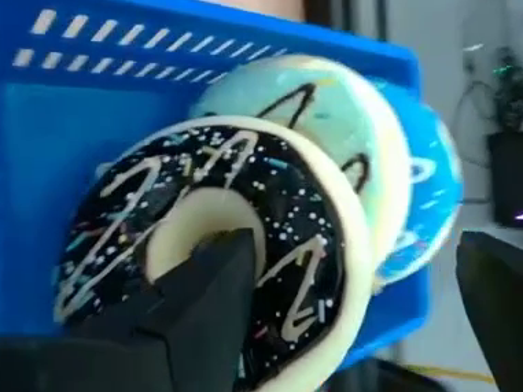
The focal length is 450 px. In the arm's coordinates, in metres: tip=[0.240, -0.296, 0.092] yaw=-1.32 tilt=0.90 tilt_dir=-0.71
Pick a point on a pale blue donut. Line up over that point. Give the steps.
Pale blue donut: pixel (358, 126)
Going straight down, the gripper lands at: (353, 246)
Offset right in the picture ≈ 0.014 m
Offset up in the picture ≈ 0.033 m
Picture right, in the arm's axes = (cos(yaw), sin(yaw)) = (cos(-1.32), sin(-1.32)) = (0.248, -0.969)
Picture up, in the arm's axes = (-sin(yaw), cos(yaw)) = (0.969, 0.248)
Move = offset right × picture right + offset up × picture up = 0.014 × (0.248, -0.969) + 0.033 × (0.969, 0.248) = (0.035, -0.005) m
Goal = tip + move = (0.240, -0.296) + (0.035, -0.005) = (0.275, -0.301) m
Distance to move = √(0.035² + (-0.005)²) = 0.035 m
Lined up already (within 0.02 m)? 0.035 ≥ 0.02, so no
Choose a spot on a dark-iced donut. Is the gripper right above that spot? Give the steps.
Dark-iced donut: pixel (280, 229)
Going straight down, the gripper lands at: (353, 246)
Offset right in the picture ≈ -0.015 m
Offset up in the picture ≈ 0.004 m
Picture right, in the arm's axes = (cos(yaw), sin(yaw)) = (cos(-1.32), sin(-1.32)) = (0.248, -0.969)
Picture up, in the arm's axes = (-sin(yaw), cos(yaw)) = (0.969, 0.248)
Move = offset right × picture right + offset up × picture up = -0.015 × (0.248, -0.969) + 0.004 × (0.969, 0.248) = (0.000, 0.016) m
Goal = tip + move = (0.240, -0.296) + (0.000, 0.016) = (0.240, -0.280) m
Distance to move = √(0.000² + 0.016²) = 0.016 m
Lined up (within 0.02 m)? 0.016 < 0.02, so yes
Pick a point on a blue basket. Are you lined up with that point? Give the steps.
Blue basket: pixel (7, 126)
Going straight down, the gripper lands at: (353, 246)
Offset right in the picture ≈ -0.056 m
Offset up in the picture ≈ 0.034 m
Picture right, in the arm's axes = (cos(yaw), sin(yaw)) = (cos(-1.32), sin(-1.32)) = (0.248, -0.969)
Picture up, in the arm's axes = (-sin(yaw), cos(yaw)) = (0.969, 0.248)
Move = offset right × picture right + offset up × picture up = -0.056 × (0.248, -0.969) + 0.034 × (0.969, 0.248) = (0.019, 0.063) m
Goal = tip + move = (0.240, -0.296) + (0.019, 0.063) = (0.259, -0.233) m
Distance to move = √(0.019² + 0.063²) = 0.066 m
Lined up (within 0.02 m)? 0.066 ≥ 0.02, so no
